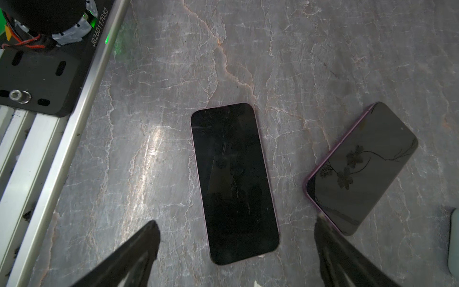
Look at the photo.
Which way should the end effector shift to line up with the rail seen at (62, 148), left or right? The rail seen at (62, 148)? left.
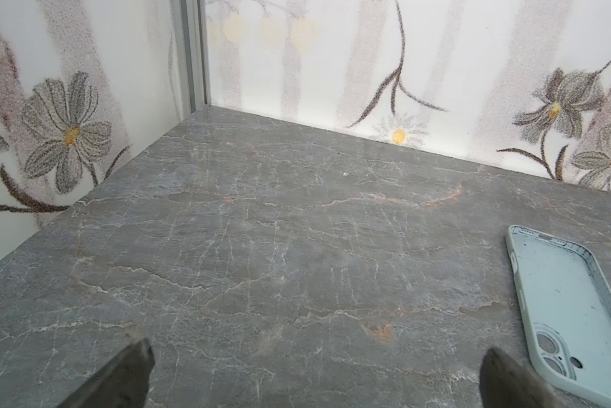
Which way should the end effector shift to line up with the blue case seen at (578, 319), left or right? The blue case seen at (578, 319)? right.
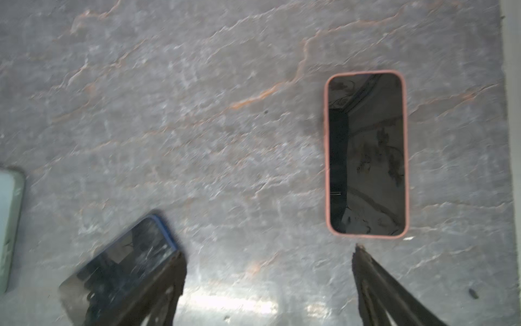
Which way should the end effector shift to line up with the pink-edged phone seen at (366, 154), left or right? The pink-edged phone seen at (366, 154)? right.
